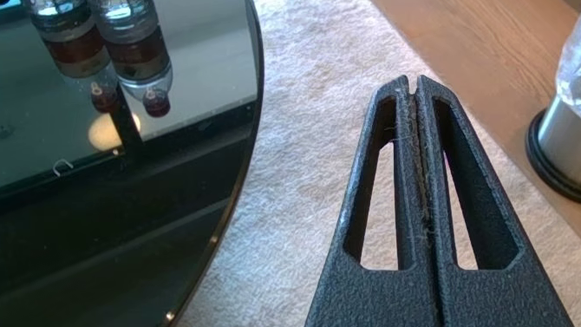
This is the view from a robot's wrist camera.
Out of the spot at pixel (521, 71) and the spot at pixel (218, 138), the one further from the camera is the spot at pixel (521, 71).
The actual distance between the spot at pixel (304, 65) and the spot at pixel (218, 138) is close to 717mm.
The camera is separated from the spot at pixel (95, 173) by 431mm.
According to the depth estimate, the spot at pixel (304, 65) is 1142mm from the camera.
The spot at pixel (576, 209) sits 911mm from the camera.
